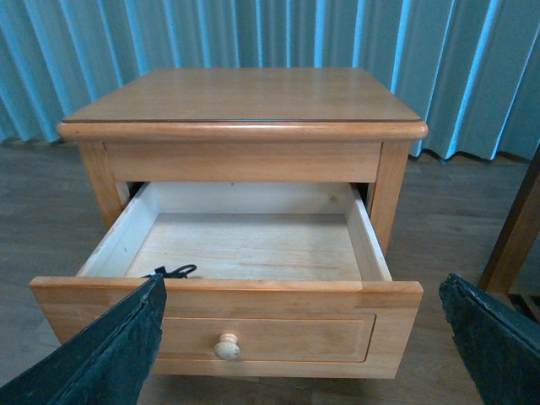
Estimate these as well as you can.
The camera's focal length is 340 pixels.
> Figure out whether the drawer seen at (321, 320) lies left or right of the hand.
Right.
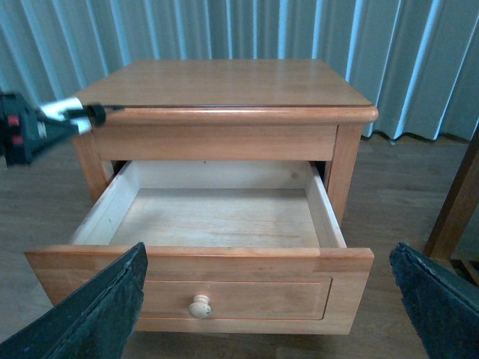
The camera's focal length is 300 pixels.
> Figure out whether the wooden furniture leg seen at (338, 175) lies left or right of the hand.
Right.
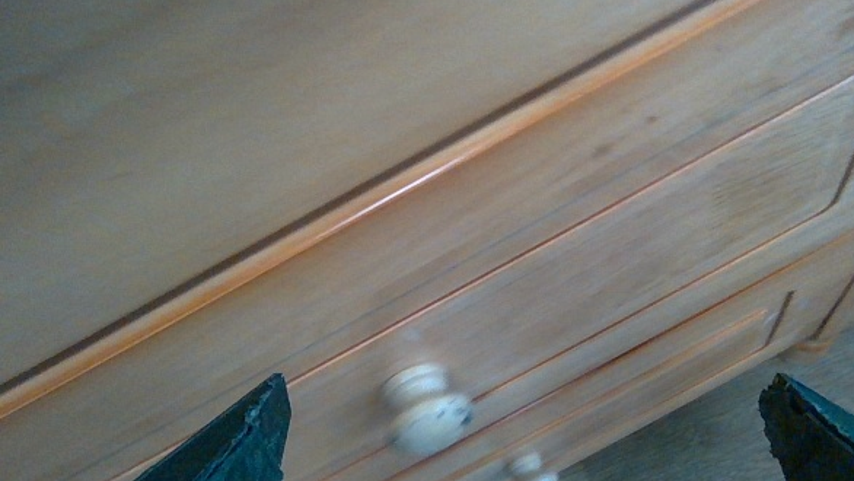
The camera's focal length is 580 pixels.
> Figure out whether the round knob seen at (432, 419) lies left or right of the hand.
Left.
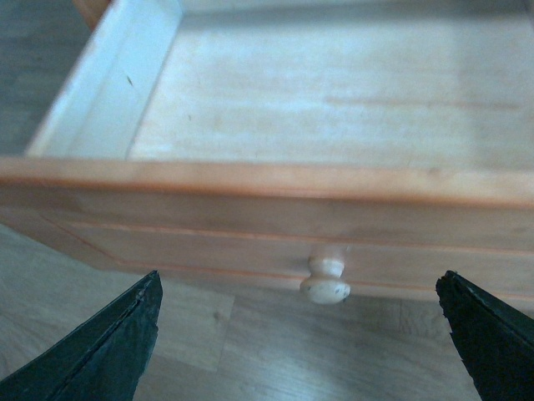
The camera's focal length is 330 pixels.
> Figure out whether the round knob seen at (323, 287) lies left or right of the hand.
Right.
